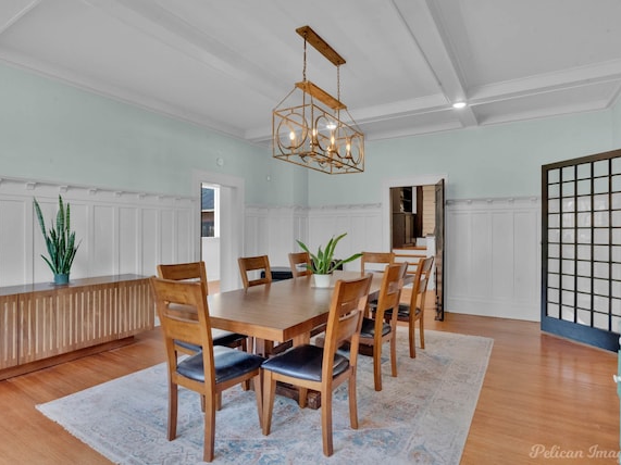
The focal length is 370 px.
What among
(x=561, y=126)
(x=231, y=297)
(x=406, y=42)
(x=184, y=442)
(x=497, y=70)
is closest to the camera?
(x=184, y=442)

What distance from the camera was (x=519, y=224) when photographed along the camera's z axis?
492cm

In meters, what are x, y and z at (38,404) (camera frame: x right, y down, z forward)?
(-1.79, 1.14, 2.40)

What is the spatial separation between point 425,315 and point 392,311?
2.15 meters

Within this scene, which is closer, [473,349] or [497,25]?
[497,25]

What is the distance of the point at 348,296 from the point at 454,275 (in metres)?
3.91

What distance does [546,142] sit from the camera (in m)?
4.74

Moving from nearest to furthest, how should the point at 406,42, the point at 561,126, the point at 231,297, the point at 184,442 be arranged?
1. the point at 184,442
2. the point at 231,297
3. the point at 406,42
4. the point at 561,126

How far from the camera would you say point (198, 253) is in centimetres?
494

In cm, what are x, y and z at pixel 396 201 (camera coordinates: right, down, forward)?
(181, -66, 786)

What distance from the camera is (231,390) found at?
265 cm

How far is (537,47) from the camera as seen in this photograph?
3131 millimetres

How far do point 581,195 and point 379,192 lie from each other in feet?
8.56

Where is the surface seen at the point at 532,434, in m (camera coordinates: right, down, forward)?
(1.26, 1.14, 2.13)

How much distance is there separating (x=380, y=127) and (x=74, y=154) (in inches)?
154

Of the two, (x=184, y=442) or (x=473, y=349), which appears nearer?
(x=184, y=442)

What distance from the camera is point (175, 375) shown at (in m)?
1.96

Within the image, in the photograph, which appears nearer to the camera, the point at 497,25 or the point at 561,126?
the point at 497,25

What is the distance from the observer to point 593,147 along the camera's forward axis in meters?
4.51

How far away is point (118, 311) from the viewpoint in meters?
3.47

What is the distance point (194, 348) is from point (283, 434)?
2.40 ft

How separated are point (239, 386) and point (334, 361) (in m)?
1.02

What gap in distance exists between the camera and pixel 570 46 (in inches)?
123
